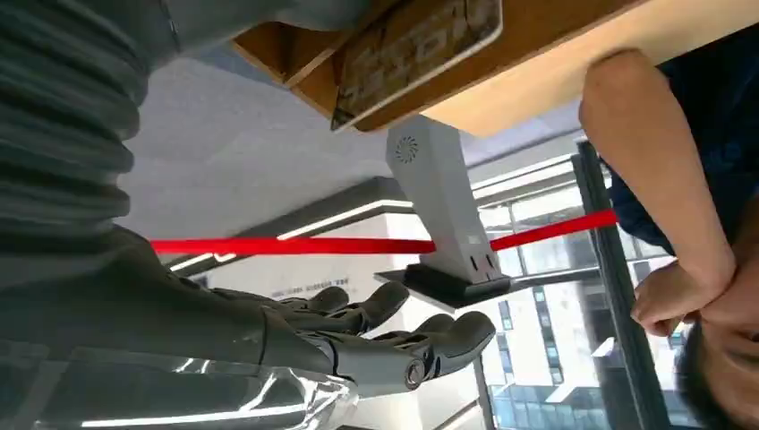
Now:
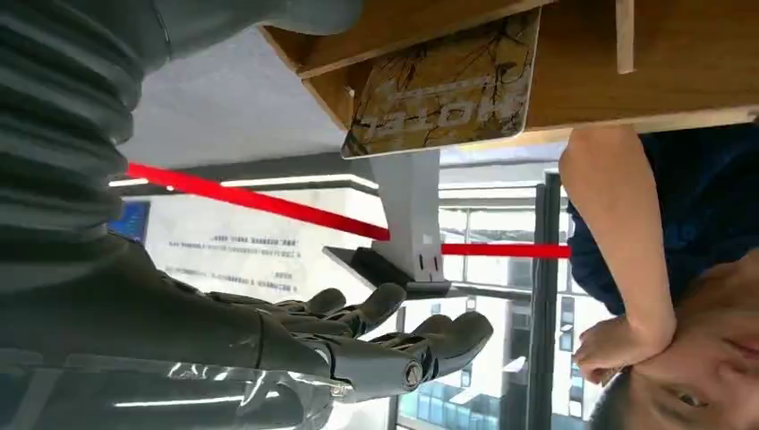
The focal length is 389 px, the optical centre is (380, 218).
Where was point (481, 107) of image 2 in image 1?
[454, 28]
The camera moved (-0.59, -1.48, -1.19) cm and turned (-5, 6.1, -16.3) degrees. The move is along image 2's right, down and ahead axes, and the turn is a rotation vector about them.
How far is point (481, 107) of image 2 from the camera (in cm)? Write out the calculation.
In image 1: (454, 28)
Lens distortion: small
With the camera's turn undone = (454, 28) rotated by (5, -6.1, 16.3) degrees = (471, 13)
Disparity in y = 13 − 107 = -94 px
Pixels from centre = 13 − 218 = -205 px
Depth = (focal length × move down − pixels from centre × move ahead) ÷ disparity = (389 × (-1.48) − (-205) × (-1.19)) ÷ (-94) = (-575.72 − 243.95) ÷ (-94) = -819.67 ÷ (-94) = 8.7 cm
